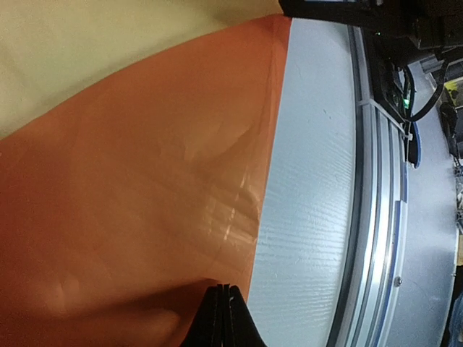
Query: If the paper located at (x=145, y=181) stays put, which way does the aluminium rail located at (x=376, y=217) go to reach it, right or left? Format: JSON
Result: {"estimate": "left"}
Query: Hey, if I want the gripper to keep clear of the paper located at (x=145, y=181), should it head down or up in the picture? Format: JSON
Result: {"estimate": "down"}
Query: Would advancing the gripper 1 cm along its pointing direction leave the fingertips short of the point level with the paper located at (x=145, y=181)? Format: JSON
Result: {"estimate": true}
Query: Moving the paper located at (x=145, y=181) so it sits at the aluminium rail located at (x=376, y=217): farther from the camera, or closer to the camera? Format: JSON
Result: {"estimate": "farther"}
